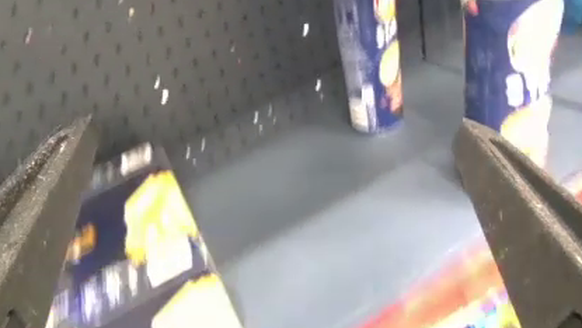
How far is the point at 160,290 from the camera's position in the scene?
326 millimetres

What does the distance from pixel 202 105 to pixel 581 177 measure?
0.395 meters

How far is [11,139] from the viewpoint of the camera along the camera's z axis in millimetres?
443

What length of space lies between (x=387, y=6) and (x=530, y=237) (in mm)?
441

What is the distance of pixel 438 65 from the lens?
67.3 centimetres

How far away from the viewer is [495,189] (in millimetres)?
111

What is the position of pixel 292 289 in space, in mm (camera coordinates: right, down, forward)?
(0, 112, 415)

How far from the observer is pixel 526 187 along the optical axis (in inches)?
4.12

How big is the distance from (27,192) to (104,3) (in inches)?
16.02

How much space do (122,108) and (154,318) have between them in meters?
0.255

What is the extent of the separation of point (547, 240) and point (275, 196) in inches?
16.94

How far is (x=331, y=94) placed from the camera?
2.076ft

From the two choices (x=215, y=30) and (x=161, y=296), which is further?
(x=215, y=30)

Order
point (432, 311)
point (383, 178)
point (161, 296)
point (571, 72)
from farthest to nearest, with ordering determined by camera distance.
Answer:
point (571, 72) → point (383, 178) → point (432, 311) → point (161, 296)

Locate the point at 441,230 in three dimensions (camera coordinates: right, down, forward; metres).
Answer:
(0.135, 0.061, 0.438)

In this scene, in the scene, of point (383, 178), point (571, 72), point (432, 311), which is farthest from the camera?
point (571, 72)

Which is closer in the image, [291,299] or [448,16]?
[291,299]

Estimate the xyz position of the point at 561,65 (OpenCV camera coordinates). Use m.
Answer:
(0.332, -0.123, 0.605)

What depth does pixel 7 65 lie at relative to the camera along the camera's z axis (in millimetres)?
412

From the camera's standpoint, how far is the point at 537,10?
0.338 metres

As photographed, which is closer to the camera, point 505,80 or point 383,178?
point 505,80

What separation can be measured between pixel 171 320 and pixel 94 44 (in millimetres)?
287

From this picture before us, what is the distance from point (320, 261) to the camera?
1.424 feet
